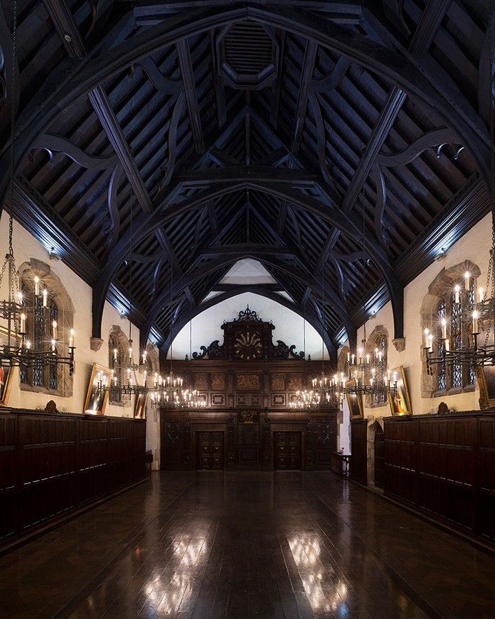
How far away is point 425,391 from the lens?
35.8ft

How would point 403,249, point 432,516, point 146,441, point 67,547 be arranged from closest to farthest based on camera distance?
point 67,547 → point 432,516 → point 403,249 → point 146,441

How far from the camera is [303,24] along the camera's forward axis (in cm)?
764

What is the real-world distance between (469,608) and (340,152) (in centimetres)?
850

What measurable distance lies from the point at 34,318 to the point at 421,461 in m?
7.82

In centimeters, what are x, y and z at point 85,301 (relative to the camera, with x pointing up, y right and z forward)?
(19, -381, 1252)

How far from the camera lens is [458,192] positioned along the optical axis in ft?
28.7

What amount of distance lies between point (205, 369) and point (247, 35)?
14.5 metres

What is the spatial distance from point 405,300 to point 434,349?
1766mm

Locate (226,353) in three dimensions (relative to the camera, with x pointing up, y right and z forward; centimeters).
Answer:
(-182, -86, 2191)

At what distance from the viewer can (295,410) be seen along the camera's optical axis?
1884 cm

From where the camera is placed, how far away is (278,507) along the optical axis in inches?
452

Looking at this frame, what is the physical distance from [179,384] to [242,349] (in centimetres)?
710

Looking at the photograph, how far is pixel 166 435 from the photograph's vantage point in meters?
21.3

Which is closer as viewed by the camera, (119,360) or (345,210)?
(345,210)

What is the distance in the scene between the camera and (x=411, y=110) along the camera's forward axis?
8539 mm

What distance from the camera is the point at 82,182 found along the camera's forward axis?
9.82 meters

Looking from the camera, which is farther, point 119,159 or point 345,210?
point 345,210

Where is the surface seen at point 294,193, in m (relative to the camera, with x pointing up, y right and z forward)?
(2.76, 1.12, 12.68)

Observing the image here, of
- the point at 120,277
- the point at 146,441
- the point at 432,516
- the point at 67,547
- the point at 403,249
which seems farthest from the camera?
the point at 146,441

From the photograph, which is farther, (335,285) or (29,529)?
(335,285)

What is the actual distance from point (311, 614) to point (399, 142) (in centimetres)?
747

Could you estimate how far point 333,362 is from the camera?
71.9 ft
